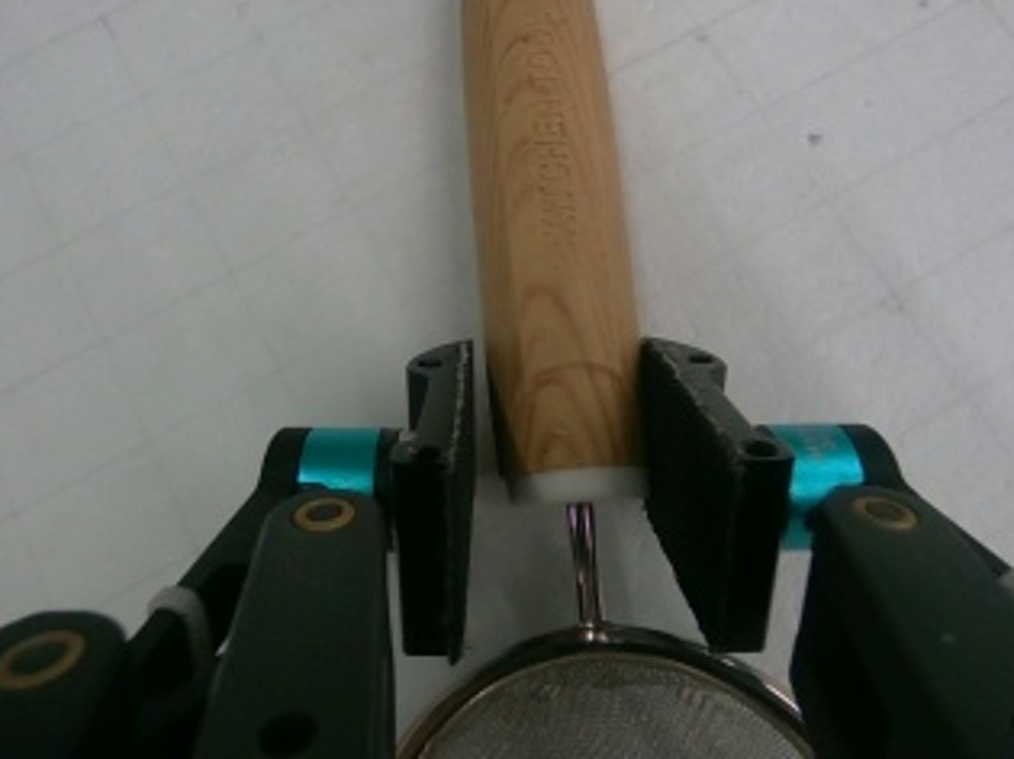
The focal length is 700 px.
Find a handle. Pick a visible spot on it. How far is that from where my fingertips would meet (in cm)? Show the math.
Where the fingertips would meet: at (540, 413), depth: about 11.2 cm
Handle: at (558, 313), depth: about 8.6 cm
Ahead = object depth - fingertip depth = 8.6 - 11.2 = -2.6 cm
Right of the fingertips: about 0.0 cm
Down from the fingertips: about -1.4 cm
Distance = sqrt(ahead^2 + right^2 + down^2) = sqrt((-2.6)^2 + 0.0^2 + (-1.4)^2) = 3.0 cm
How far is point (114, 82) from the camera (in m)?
0.128
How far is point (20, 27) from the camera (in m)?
0.131
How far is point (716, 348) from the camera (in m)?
0.115
